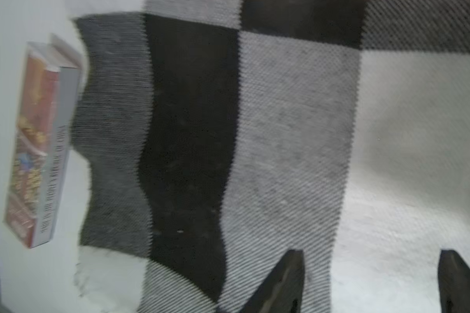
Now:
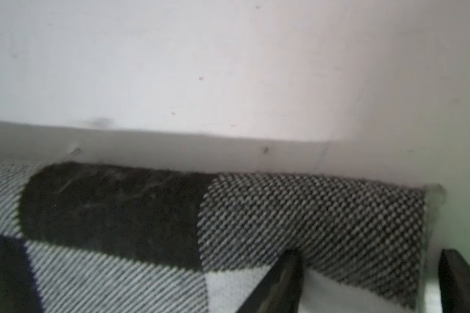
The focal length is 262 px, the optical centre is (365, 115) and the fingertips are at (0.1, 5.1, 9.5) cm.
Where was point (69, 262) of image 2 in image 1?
[267, 46]
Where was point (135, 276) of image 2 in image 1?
[312, 56]
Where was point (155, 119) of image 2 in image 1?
out of view
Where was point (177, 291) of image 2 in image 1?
[340, 68]
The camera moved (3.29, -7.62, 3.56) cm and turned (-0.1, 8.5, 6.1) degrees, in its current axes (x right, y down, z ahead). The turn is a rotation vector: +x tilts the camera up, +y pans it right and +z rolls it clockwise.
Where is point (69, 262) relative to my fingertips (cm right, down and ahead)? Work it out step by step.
Same point in image 1: (267, 46)
Lens distortion: small
Without the rotation = (267, 46) rotated by (0.1, -8.5, -6.1) degrees = (212, 54)
Shift in y = 54 − 262 = -208 px
Pixels from centre = 54 − 115 = -61 px
Depth = (focal length × move down − pixels from centre × move ahead) ÷ shift = (262 × (-7.62) − (-61) × 3.56) ÷ (-208) = (-1996.44 − (-217.16)) ÷ (-208) = -1779.28 ÷ (-208) = 8.6 cm
Right of the camera ≈ -9.7 cm
Down from the camera ≈ 4.5 cm
From the fingertips = (right, down, depth) − fingertips = (-9.7, 4.5, 8.6) − (0.1, 5.1, 9.5) = (-9.8, -0.6, -0.9) cm
Between the fingers? no
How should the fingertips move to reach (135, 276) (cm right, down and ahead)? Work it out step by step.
Same point in image 1: (312, 56)
Lens distortion: small
Without the rotation = (312, 56) rotated by (0.1, -8.5, -6.1) degrees = (264, 61)
Shift in y = 61 − 276 = -215 px
Pixels from centre = 61 − 115 = -54 px
Depth = (focal length × move down − pixels from centre × move ahead) ÷ shift = (262 × (-7.62) − (-54) × 3.56) ÷ (-215) = (-1996.44 − (-192.24)) ÷ (-215) = -1804.2 ÷ (-215) = 8.4 cm
Right of the camera ≈ -7.4 cm
Down from the camera ≈ 4.8 cm
From the fingertips = (right, down, depth) − fingertips = (-7.4, 4.8, 8.4) − (0.1, 5.1, 9.5) = (-7.5, -0.3, -1.1) cm
Between the fingers? no
